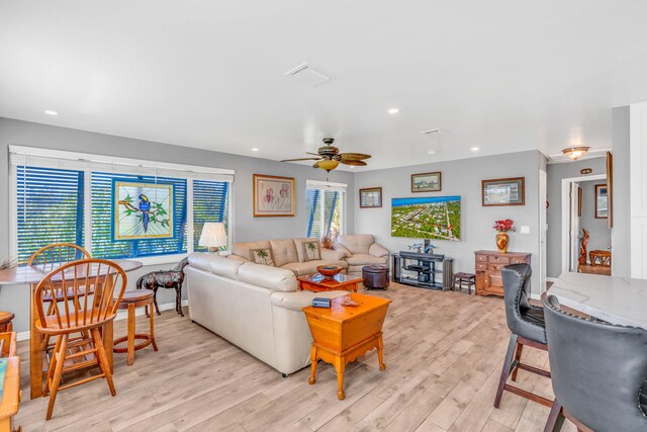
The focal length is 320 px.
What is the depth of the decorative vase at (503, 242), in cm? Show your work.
Edge pixels: (502, 231), (502, 253)
Actual span: about 35.6 cm
Apparent span = 253 - 231 = 22 px
Distance = focal length * actual span / apparent span = 320 * 35.6 / 22 = 517.8 cm
